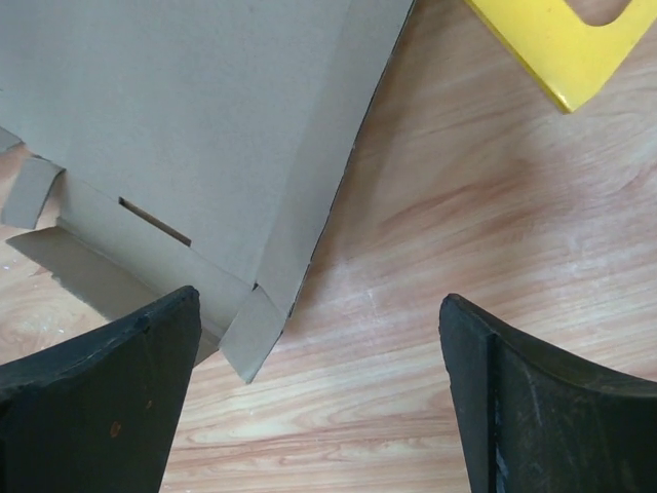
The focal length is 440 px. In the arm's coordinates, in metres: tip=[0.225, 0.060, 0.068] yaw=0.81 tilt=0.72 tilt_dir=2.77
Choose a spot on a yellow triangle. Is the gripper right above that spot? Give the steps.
Yellow triangle: pixel (572, 51)
Spot straight below the gripper: (362, 257)
Offset right in the image ≈ 0.075 m
Offset up in the image ≈ 0.080 m
Image right, in the arm's axes = (cos(yaw), sin(yaw)) = (cos(0.81), sin(0.81)) = (0.689, 0.724)
Image up, in the arm's axes = (-sin(yaw), cos(yaw)) = (-0.724, 0.689)
Move = offset right * image right + offset up * image up = 0.075 * (0.689, 0.724) + 0.080 * (-0.724, 0.689) = (-0.006, 0.109) m
Goal = tip + move = (0.225, 0.060) + (-0.006, 0.109) = (0.219, 0.169) m
Distance to move = sqrt((-0.006)^2 + 0.109^2) = 0.109 m
Lined up (within 0.02 m)? 0.109 >= 0.02, so no
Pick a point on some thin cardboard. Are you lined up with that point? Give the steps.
Thin cardboard: pixel (194, 115)
Spot straight below the gripper: (362, 257)
Offset right in the image ≈ -0.083 m
Offset up in the image ≈ 0.064 m
Image right, in the arm's axes = (cos(yaw), sin(yaw)) = (cos(0.81), sin(0.81)) = (0.689, 0.724)
Image up, in the arm's axes = (-sin(yaw), cos(yaw)) = (-0.724, 0.689)
Move = offset right * image right + offset up * image up = -0.083 * (0.689, 0.724) + 0.064 * (-0.724, 0.689) = (-0.104, -0.016) m
Goal = tip + move = (0.225, 0.060) + (-0.104, -0.016) = (0.121, 0.044) m
Distance to move = sqrt((-0.104)^2 + (-0.016)^2) = 0.105 m
Lined up (within 0.02 m)? 0.105 >= 0.02, so no
